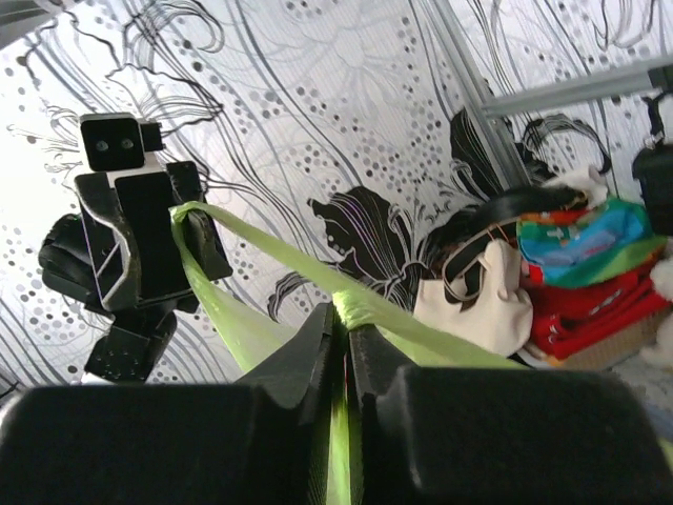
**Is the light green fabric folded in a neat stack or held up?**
It is held up and draped, not folded in a stack.

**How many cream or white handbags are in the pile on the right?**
One.

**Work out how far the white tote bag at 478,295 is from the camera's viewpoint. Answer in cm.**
77.5

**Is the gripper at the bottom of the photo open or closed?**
It is closed, with its black jaws brought together.

